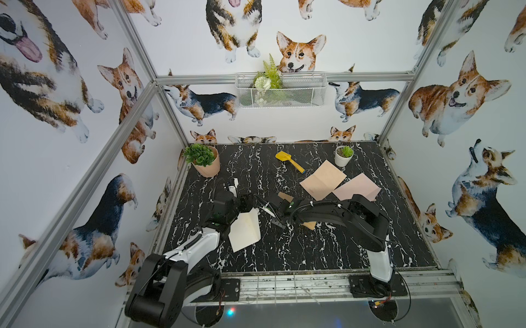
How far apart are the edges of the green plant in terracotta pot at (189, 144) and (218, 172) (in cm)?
18.9
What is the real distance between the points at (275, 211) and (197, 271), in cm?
31.1
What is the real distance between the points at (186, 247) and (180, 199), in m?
0.552
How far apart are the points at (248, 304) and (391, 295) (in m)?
0.512
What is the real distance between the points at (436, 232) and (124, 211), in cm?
124.6
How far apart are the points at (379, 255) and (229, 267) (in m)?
0.561
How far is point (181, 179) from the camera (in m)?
1.106
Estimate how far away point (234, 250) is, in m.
0.854
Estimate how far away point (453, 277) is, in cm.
78.4
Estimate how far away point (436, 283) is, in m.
0.778
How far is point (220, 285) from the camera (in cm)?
69.7
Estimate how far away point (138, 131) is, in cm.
82.8
